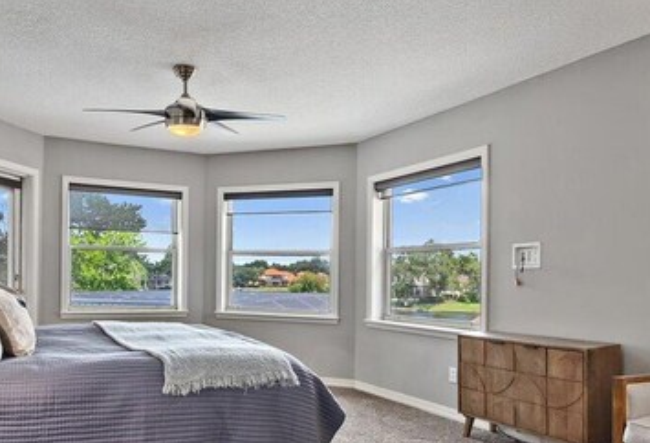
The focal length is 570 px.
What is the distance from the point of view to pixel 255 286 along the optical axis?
5.97 meters

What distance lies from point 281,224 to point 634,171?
3.25m

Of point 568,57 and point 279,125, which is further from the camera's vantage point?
point 279,125

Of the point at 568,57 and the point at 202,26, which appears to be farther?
the point at 568,57

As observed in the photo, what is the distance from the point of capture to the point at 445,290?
4.95 meters

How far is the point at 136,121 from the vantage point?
15.7 ft

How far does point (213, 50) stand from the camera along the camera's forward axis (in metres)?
3.44

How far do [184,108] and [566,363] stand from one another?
8.69 ft

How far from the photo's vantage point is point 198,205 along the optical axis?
601 centimetres

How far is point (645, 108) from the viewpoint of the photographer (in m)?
3.65

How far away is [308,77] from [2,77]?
2083 mm

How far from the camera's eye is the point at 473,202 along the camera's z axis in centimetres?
478

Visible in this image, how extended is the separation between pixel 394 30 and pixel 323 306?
3.20 metres

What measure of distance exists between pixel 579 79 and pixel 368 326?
270cm

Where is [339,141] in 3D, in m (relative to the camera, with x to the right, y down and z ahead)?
(0.11, -0.77, 5.79)

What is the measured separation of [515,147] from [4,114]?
398 centimetres

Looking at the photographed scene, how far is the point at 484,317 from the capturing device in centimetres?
446

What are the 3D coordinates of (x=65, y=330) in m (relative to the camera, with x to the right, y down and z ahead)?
(-1.69, 0.71, 3.45)

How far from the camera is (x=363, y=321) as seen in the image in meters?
5.59

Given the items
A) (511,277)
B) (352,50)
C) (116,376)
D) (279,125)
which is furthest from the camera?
(279,125)

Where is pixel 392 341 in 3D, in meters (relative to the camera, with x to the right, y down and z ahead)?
(0.59, 1.10, 5.27)

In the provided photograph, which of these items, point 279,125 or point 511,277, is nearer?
point 511,277

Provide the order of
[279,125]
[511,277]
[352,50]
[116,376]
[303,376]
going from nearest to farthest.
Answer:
[116,376] → [303,376] → [352,50] → [511,277] → [279,125]
